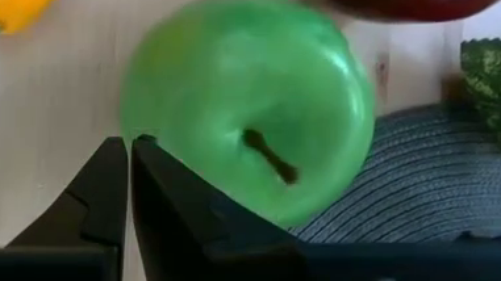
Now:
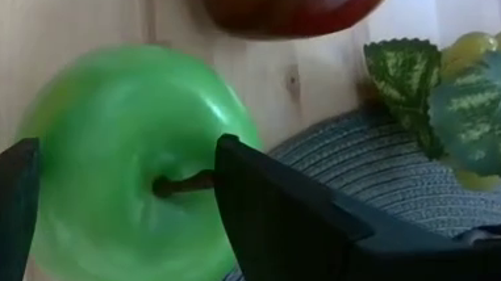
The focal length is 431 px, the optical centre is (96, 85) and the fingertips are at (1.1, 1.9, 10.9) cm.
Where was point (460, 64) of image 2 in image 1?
out of view
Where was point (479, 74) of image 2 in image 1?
out of view
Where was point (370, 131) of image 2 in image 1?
[449, 126]
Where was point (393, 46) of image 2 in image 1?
[494, 45]
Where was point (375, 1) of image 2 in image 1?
[493, 0]
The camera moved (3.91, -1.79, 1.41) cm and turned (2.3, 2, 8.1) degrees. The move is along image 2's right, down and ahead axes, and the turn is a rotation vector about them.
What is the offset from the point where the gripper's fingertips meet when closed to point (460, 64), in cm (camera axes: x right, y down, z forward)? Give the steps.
Same point in image 1: out of view, so can't triangulate
Depth ~ 16.9 cm
Right of the camera ~ 14.5 cm
Down from the camera ~ -0.8 cm
From the fingertips = (right, down, depth) - fingertips = (14.5, -0.8, 16.9) - (1.1, 1.9, 10.9) = (13.4, -2.7, 6.0) cm
Would the fingertips close on that exact spot? no
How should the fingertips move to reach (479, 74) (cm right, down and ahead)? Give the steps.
Same point in image 1: out of view, so can't triangulate
Depth ~ 16.5 cm
Right of the camera ~ 14.9 cm
Down from the camera ~ -0.4 cm
From the fingertips = (right, down, depth) - fingertips = (14.9, -0.4, 16.5) - (1.1, 1.9, 10.9) = (13.8, -2.3, 5.6) cm
Would the fingertips close on that exact spot? no
